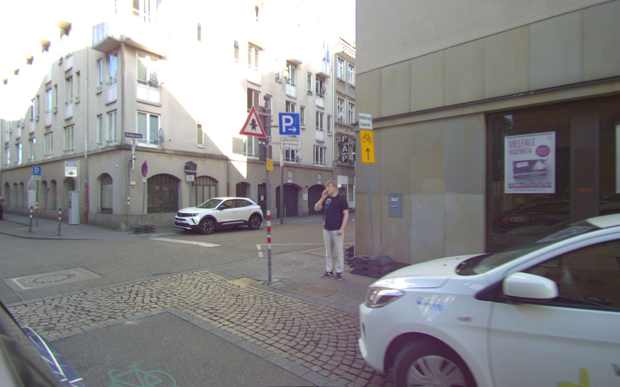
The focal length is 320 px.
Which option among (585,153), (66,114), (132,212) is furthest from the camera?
(66,114)

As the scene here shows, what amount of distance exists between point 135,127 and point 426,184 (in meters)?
13.2

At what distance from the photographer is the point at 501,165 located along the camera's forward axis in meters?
5.08

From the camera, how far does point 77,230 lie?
564 inches

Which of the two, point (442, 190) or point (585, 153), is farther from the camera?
point (442, 190)

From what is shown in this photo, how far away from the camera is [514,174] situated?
4.95 metres

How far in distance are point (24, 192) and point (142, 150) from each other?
16.5 meters

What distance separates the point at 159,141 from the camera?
15.0 m

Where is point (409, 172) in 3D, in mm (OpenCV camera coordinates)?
(1923, -358, 5914)

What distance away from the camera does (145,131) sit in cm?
1481

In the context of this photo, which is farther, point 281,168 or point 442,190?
point 281,168

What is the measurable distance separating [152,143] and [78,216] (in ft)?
17.8

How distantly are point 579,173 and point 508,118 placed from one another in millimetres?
1207

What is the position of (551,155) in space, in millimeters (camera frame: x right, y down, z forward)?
(3550, -514, 4645)

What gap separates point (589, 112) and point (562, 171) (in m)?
0.82

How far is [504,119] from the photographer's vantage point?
16.3ft

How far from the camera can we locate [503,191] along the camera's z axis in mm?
5099

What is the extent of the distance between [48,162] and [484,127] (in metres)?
23.2

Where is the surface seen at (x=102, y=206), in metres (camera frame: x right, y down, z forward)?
(-9.88, 0.68, 15.71)

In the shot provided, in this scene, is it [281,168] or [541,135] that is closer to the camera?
[541,135]

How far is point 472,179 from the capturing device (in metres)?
5.21

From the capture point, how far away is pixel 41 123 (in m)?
20.7

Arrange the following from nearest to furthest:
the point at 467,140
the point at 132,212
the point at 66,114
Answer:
1. the point at 467,140
2. the point at 132,212
3. the point at 66,114
